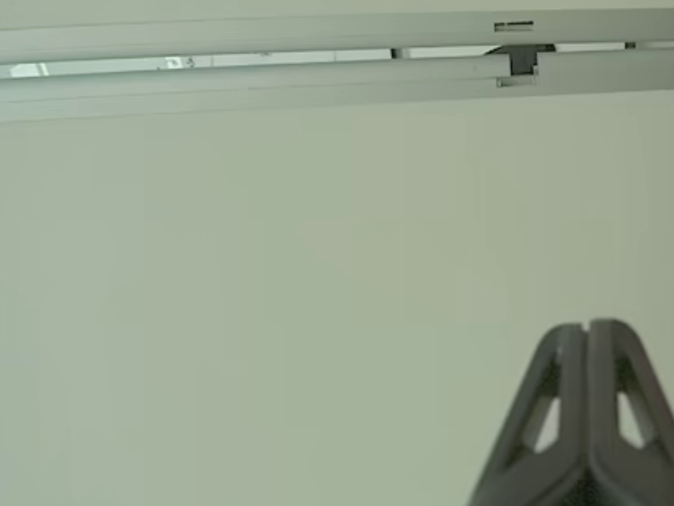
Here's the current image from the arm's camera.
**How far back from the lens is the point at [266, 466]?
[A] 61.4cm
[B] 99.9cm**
B

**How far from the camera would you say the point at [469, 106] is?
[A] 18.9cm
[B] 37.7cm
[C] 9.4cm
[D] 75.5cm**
D

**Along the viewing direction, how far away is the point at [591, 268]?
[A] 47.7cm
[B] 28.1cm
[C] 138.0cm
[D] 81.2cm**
D

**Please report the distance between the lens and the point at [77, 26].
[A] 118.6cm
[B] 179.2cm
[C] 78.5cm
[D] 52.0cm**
C

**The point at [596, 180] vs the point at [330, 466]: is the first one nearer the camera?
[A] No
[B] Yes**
B

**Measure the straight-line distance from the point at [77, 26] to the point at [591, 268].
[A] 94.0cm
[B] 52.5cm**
B

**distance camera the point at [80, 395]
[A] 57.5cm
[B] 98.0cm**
B

